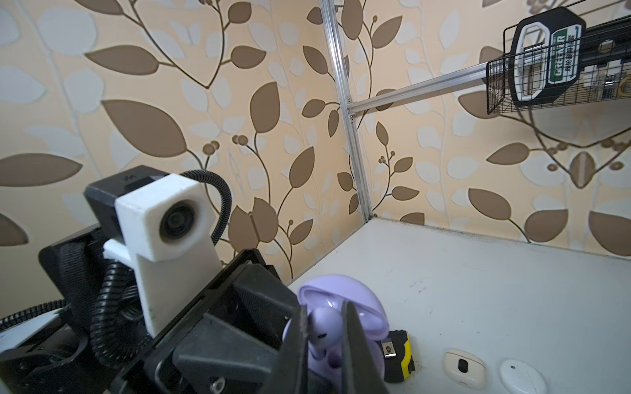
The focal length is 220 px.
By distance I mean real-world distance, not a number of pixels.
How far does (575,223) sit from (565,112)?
0.791 ft

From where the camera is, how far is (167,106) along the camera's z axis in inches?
19.54

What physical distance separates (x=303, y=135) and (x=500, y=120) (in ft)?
1.773

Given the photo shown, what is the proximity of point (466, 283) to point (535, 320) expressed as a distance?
0.122m

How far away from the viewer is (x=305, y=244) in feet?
2.535

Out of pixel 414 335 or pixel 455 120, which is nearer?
pixel 414 335

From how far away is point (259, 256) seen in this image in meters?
0.184

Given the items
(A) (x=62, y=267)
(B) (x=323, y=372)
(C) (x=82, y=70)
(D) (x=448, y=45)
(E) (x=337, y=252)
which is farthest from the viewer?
(E) (x=337, y=252)

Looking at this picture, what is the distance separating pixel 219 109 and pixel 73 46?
0.255 m

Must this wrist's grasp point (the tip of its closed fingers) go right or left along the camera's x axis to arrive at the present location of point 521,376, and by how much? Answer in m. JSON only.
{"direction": "right", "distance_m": 0.274}

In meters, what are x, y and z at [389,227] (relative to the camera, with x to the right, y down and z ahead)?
(0.240, 0.124, 0.813)

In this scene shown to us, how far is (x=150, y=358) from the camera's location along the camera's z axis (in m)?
0.114

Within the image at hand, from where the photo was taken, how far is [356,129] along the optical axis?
870mm

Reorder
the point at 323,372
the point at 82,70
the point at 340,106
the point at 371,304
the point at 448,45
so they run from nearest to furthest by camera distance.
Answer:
the point at 323,372 < the point at 371,304 < the point at 82,70 < the point at 448,45 < the point at 340,106

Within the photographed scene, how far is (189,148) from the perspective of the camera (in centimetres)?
52.8

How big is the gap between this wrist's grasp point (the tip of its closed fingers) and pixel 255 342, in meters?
0.043

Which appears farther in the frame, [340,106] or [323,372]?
[340,106]

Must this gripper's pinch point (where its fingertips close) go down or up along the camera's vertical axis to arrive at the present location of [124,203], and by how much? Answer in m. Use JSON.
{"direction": "up", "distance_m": 0.046}

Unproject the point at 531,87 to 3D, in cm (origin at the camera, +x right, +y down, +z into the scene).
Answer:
(35.7, -16.8, 38.1)

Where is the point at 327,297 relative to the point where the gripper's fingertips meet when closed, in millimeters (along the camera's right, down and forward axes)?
(3, 0, 17)

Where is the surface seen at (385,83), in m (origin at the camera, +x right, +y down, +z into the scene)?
(0.204, -0.331, 0.728)

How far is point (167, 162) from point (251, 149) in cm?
20.3

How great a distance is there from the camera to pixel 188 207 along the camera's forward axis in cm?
11.3

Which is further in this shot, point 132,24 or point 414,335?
point 132,24

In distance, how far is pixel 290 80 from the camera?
70.3cm

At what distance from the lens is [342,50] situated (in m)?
0.803

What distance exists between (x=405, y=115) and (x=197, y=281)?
725mm
